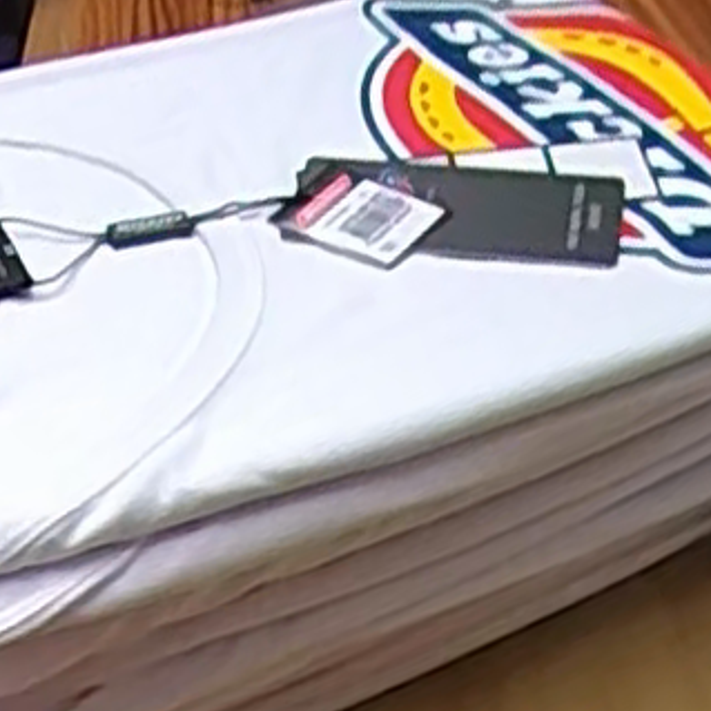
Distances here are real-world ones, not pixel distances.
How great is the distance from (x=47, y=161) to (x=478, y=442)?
210mm

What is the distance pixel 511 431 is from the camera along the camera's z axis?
40.4 centimetres

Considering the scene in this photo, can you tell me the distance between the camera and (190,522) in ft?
1.205

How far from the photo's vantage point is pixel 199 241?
18.35 inches

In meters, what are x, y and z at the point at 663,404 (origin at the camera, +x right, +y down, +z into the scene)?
(0.096, 0.016, 0.447)

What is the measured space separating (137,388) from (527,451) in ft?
0.380

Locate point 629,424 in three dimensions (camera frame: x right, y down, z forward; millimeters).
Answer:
(86, 22, 445)

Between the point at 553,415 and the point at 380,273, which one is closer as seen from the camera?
the point at 553,415

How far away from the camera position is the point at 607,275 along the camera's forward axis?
0.451 m

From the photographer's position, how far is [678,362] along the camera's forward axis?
0.431 m

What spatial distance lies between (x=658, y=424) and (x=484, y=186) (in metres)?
0.103

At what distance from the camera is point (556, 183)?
1.609 feet

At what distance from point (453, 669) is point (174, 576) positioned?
160 millimetres

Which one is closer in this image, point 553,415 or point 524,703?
point 553,415

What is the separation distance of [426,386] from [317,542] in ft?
0.175

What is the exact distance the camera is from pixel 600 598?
1.691ft

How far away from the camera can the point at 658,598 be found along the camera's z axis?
52.0 cm

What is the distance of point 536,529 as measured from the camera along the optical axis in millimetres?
448

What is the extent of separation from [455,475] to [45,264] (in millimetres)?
158

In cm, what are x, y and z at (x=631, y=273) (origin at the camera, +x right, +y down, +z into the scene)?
(8.6, -2.5, 45.3)
